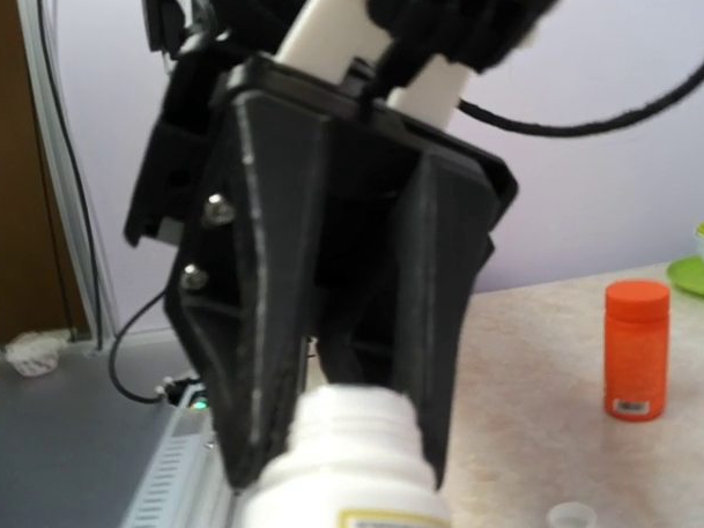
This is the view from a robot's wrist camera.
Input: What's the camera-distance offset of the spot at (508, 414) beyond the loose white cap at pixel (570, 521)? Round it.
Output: 14 centimeters.
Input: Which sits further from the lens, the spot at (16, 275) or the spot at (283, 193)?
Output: The spot at (16, 275).
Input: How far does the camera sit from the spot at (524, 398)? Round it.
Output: 51 centimeters.
